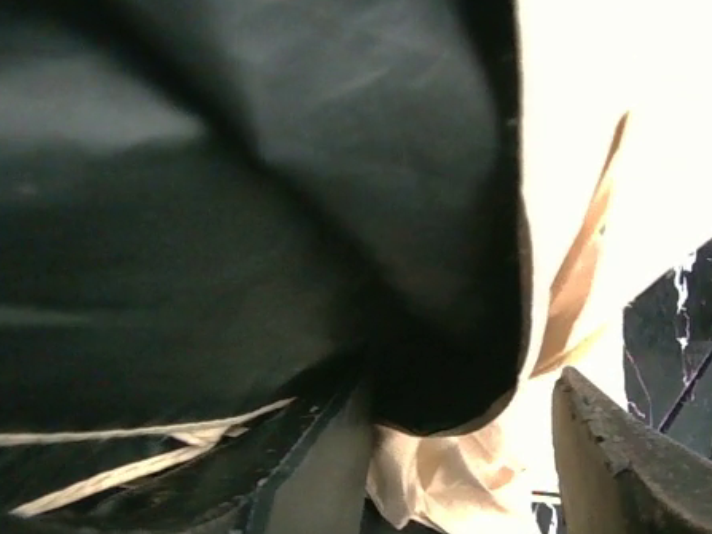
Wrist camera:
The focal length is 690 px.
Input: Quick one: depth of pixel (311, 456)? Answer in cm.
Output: 10.7 cm
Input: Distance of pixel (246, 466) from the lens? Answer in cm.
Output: 9.3 cm
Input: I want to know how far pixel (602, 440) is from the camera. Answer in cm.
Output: 9.7 cm
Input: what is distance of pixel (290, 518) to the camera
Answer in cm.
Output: 9.6 cm
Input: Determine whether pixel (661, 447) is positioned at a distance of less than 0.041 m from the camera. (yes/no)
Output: no
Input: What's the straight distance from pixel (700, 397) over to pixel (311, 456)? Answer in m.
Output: 0.235 m
